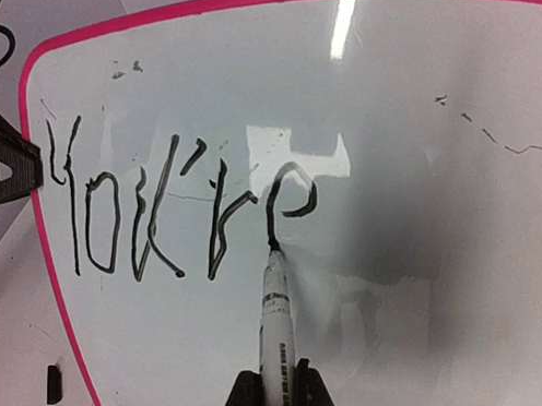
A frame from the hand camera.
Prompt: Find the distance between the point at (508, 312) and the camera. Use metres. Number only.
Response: 0.120

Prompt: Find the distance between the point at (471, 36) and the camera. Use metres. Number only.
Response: 0.101

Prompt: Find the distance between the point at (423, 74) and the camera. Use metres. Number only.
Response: 0.109

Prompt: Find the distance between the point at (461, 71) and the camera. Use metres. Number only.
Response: 0.105

